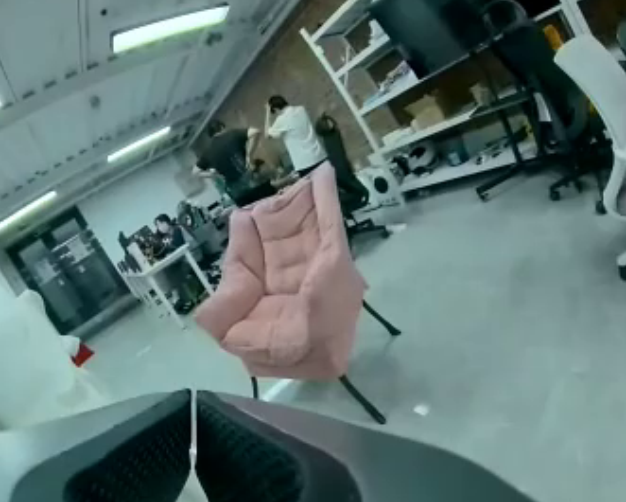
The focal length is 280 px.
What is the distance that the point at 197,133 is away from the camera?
4961 millimetres

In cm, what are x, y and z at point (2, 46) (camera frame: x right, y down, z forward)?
(-201.2, -159.0, 97.2)

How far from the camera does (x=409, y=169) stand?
10.586 feet

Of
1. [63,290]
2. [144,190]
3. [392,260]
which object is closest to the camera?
[392,260]

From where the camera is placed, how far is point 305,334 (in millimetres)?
935

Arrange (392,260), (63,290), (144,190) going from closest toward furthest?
1. (392,260)
2. (63,290)
3. (144,190)

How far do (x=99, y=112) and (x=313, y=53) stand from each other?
2.849 meters

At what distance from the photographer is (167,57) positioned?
2558 millimetres

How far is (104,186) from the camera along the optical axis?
3.983 meters

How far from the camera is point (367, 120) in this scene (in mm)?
3444

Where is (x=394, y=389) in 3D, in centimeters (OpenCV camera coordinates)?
(35.8, 54.8, 116.7)

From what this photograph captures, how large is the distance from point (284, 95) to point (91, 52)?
2.644 metres

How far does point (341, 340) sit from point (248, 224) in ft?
2.544

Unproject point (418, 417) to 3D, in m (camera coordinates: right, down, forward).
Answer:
(0.415, 0.577, 0.998)

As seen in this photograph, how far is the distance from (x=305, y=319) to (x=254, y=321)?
1.151 ft

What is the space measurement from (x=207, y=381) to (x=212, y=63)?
4327mm

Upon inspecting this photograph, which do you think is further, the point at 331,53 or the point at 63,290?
the point at 63,290

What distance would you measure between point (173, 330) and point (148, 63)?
302.3 cm

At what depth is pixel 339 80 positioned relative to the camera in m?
2.688

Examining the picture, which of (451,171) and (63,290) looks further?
(63,290)

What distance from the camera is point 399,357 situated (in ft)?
4.338

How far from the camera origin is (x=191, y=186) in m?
4.917
